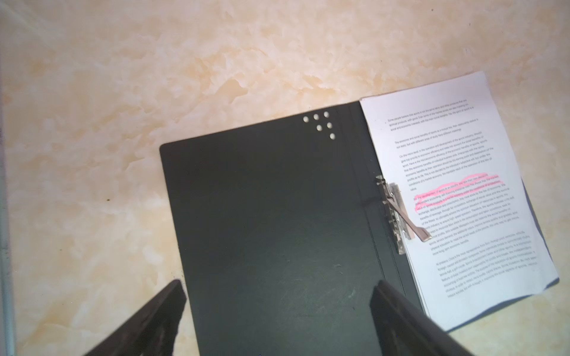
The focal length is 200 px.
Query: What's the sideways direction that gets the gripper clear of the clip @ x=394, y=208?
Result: left
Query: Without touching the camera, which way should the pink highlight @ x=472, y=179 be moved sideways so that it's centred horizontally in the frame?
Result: left
